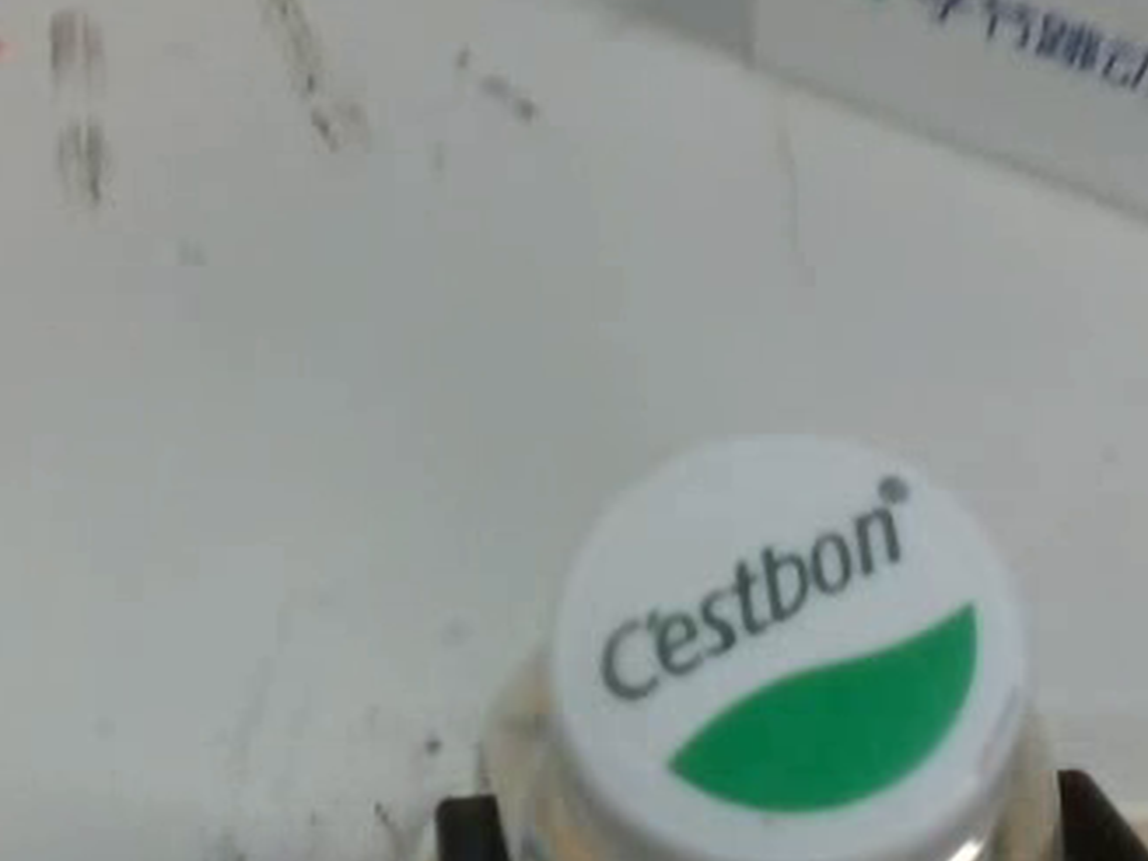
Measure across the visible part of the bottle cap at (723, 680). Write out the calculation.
Actual size ≈ 3.4 cm
Endpoints: (551, 680), (1027, 680)
Apparent size = 1027 - 551 = 476 px
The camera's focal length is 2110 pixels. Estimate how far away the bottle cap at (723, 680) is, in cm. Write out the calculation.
Depth = focal length * actual size / apparent size = 2110 * 3.4 / 476 = 15.1 cm
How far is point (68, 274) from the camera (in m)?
0.448
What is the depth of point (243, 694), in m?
0.406
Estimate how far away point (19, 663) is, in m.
0.413
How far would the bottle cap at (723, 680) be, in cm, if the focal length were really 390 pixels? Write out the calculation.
Depth = focal length * actual size / apparent size = 390 * 3.4 / 476 = 2.8 cm
